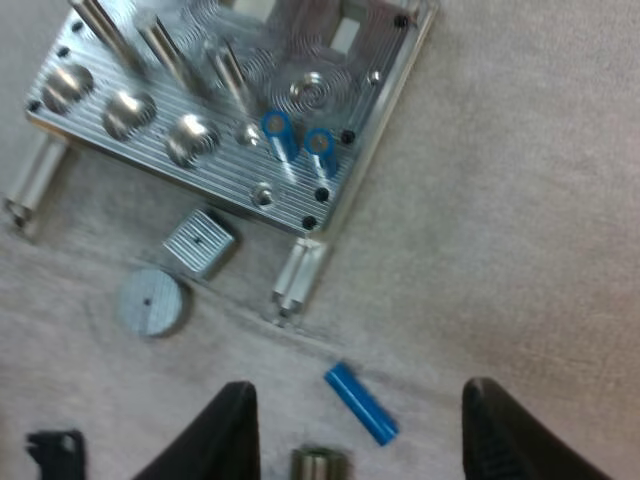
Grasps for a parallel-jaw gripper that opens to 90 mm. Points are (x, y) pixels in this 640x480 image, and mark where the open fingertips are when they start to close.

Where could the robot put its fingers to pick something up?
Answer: [[174, 225], [232, 277]]

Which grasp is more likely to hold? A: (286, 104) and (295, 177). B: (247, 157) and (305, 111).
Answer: B

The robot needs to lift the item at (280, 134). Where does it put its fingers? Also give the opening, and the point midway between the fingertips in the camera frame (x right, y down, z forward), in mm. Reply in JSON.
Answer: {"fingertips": [[265, 164], [294, 115]], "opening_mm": 39, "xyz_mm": [-33, -75, 418]}

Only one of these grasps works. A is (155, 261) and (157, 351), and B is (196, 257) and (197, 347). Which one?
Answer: A

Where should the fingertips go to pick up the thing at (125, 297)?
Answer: [[107, 298], [212, 308]]

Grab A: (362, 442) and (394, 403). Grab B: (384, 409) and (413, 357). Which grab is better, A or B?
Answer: A

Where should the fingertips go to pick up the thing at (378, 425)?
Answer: [[340, 421], [380, 384]]

